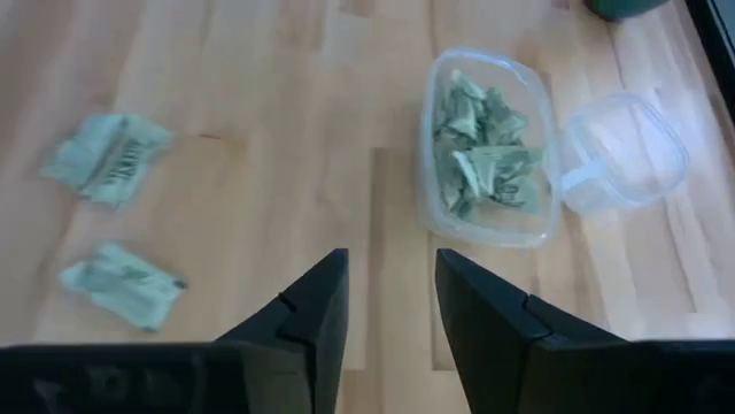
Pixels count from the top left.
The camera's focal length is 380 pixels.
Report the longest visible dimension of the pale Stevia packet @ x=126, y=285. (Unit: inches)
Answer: Approx. 2.1 in.
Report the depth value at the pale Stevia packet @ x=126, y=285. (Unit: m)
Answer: Approx. 0.205 m.
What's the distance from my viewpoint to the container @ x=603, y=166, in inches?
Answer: Approx. 10.4 in.
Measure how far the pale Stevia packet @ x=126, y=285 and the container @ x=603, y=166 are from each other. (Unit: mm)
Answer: Approx. 313 mm.
